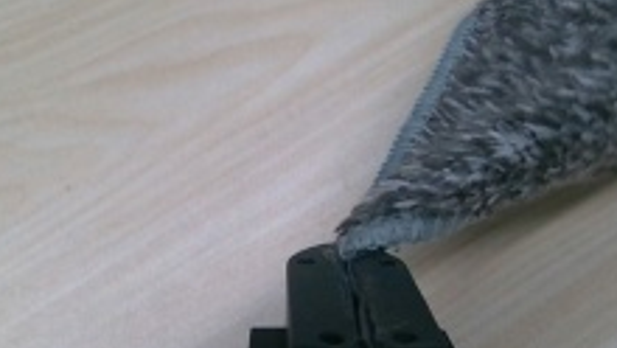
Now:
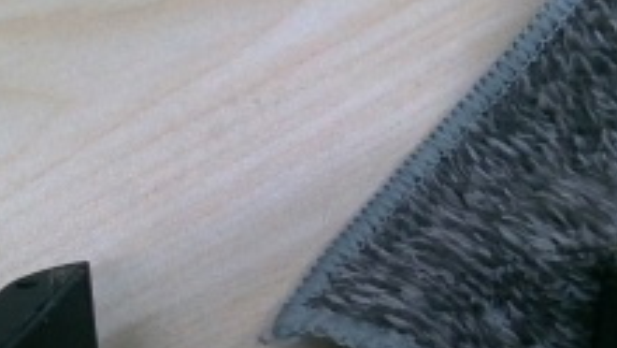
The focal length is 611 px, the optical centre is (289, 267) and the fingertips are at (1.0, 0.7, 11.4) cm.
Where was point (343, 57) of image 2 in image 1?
[343, 81]
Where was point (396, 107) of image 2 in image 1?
[384, 108]
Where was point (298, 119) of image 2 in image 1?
[318, 121]
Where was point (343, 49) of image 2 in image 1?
[342, 75]
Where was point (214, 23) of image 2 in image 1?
[250, 67]
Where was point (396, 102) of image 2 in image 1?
[383, 105]
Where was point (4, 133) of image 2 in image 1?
[114, 147]
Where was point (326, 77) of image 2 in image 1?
[333, 94]
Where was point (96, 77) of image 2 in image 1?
[174, 107]
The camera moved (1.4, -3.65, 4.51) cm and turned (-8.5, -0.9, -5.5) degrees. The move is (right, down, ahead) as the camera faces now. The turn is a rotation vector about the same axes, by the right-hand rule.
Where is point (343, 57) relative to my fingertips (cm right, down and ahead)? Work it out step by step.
Same point in image 1: (343, 81)
Lens distortion: small
With the camera's turn undone = (343, 81) rotated by (8.5, 0.9, 5.5) degrees = (379, -17)
Disparity in y = -17 − 57 = -74 px
Pixels from centre = -17 − 267 = -284 px
Depth = (focal length × move down − pixels from centre × move ahead) / disparity = (611 × (-3.65) − (-284) × 4.51) / (-74) = (-2230.15 − (-1280.84)) / (-74) = -949.31 / (-74) = 12.8 cm
Right of the camera = (x − centre x) × depth / focal length = (343 − 289) × 12.8 / 611 = 1.1 cm
Down from the camera = (y − centre y) × depth / focal length = (57 − 267) × 12.8 / 611 = -4.4 cm
From the fingertips = (right, down, depth) − fingertips = (1.1, -4.4, 12.8) − (1.0, 0.7, 11.4) = (0.1, -5.1, 1.4) cm
If I closed now, would that point be between the fingertips? no
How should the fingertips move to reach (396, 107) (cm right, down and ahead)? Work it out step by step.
Same point in image 1: (384, 108)
Lens distortion: small
With the camera's turn undone = (384, 108) rotated by (8.5, 0.9, 5.5) degrees = (419, 17)
Disparity in y = 17 − 107 = -90 px
Pixels from centre = 17 − 267 = -250 px
Depth = (focal length × move down − pixels from centre × move ahead) / disparity = (611 × (-3.65) − (-250) × 4.51) / (-90) = (-2230.15 − (-1127.5)) / (-90) = -1102.65 / (-90) = 12.3 cm
Right of the camera = (x − centre x) × depth / focal length = (396 − 289) × 12.3 / 611 = 2.2 cm
Down from the camera = (y − centre y) × depth / focal length = (107 − 267) × 12.3 / 611 = -3.2 cm
From the fingertips = (right, down, depth) − fingertips = (2.2, -3.2, 12.3) − (1.0, 0.7, 11.4) = (1.2, -3.9, 0.9) cm
If I closed now, would that point be between the fingertips? no
